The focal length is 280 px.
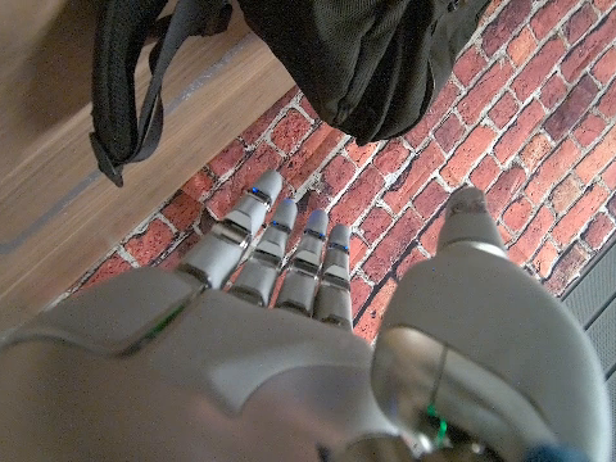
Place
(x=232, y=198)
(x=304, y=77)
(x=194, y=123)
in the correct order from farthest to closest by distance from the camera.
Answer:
(x=232, y=198)
(x=194, y=123)
(x=304, y=77)

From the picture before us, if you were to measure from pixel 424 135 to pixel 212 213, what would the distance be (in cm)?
51.1

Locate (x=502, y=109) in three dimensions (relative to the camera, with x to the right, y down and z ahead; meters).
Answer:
(0.493, -0.283, 0.695)

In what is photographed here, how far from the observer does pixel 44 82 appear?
0.752 feet

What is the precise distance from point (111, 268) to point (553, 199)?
3.528ft

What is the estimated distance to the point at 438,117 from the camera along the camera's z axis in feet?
2.218

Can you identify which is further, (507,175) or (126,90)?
(507,175)

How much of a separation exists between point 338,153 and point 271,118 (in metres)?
0.156

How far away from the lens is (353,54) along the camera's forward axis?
0.208 metres

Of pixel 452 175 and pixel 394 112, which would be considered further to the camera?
pixel 452 175

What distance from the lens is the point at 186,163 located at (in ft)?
1.768

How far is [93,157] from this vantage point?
0.339m

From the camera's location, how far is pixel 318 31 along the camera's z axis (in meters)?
0.195

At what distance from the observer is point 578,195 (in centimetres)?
71.3

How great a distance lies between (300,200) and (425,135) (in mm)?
338

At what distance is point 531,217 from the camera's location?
709 mm

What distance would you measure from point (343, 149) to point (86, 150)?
0.452m

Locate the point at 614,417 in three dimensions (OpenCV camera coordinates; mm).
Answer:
(1183, 667, 992)

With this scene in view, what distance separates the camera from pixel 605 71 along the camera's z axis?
70.2 centimetres

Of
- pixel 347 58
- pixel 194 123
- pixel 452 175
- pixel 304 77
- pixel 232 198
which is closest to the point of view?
pixel 347 58

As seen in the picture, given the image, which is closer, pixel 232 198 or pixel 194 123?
pixel 194 123

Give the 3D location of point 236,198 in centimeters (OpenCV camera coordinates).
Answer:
(-14.5, -6.2, 60.6)

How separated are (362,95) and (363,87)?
0.025 metres
